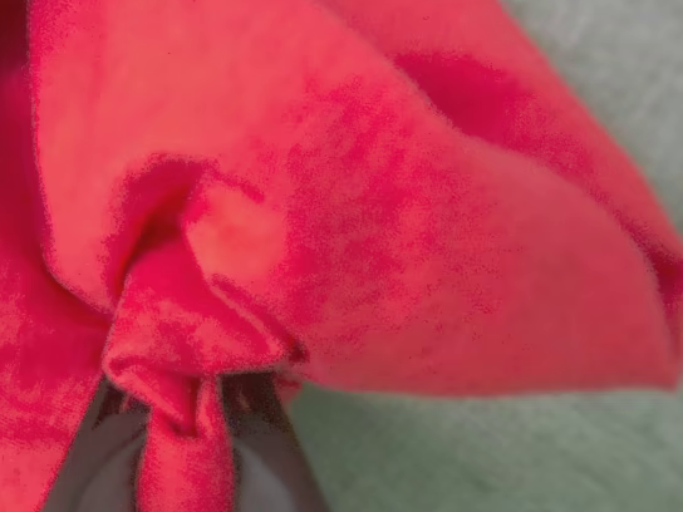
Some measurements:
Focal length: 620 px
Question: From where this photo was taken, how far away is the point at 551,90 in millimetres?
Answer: The camera is 88 mm from the point at 551,90.

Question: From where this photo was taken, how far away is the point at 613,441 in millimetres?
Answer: The camera is 92 mm from the point at 613,441.

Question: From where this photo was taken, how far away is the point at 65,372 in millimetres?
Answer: The camera is 91 mm from the point at 65,372.

